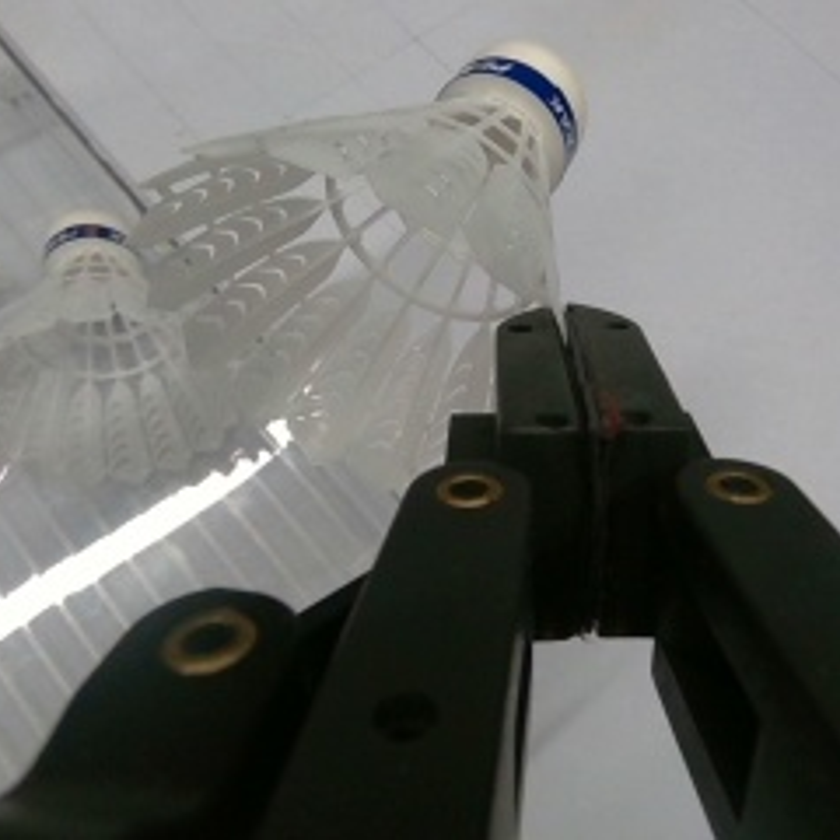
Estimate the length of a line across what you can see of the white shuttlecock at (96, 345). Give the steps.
Actual span ~ 7.9 cm
Opposite edges: (92, 214), (101, 480)
Span in pixels = sqrt((101 - 92)**2 + (480 - 214)**2) = 266 px
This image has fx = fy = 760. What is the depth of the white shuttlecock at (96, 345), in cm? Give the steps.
Distance from the camera = focal length * actual span / span in pixels = 760 * 7.9 / 266 = 22.6 cm
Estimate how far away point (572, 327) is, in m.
0.12
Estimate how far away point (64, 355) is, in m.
0.23
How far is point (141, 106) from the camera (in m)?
0.27
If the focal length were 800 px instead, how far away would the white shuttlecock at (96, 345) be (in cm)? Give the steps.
Distance from the camera = focal length * actual span / span in pixels = 800 * 7.9 / 266 = 23.8 cm
